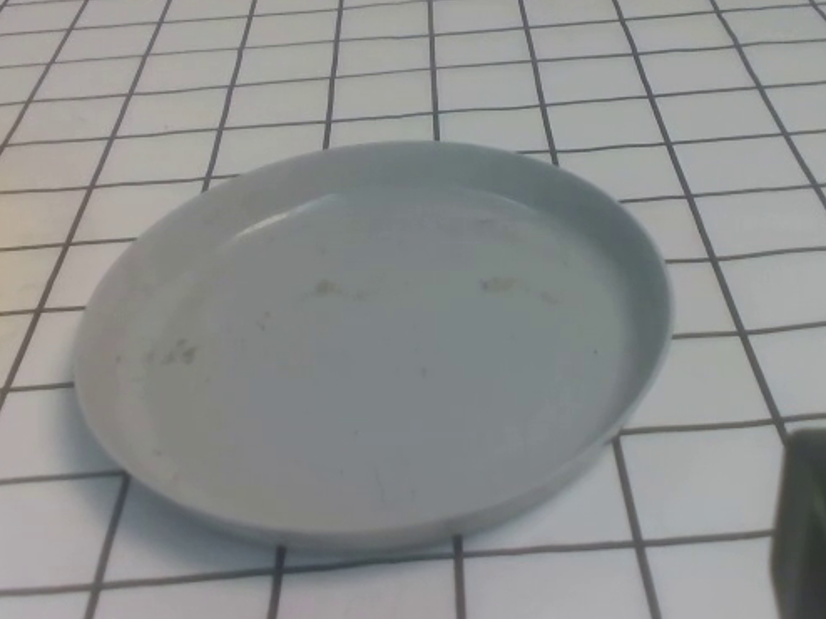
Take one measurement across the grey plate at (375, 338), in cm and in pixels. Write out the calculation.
Real size ≈ 18.5 cm
Edge pixels: (74, 347), (666, 347)
Apparent size = 666 − 74 = 592 px
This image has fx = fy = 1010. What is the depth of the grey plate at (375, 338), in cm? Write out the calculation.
Depth = focal length × real size / apparent size = 1010 × 18.5 / 592 = 31.6 cm
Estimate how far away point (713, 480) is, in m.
0.284
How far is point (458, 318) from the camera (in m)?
0.341
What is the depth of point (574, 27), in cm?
51.3
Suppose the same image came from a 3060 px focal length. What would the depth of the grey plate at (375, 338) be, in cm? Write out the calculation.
Depth = focal length × real size / apparent size = 3060 × 18.5 / 592 = 95.6 cm
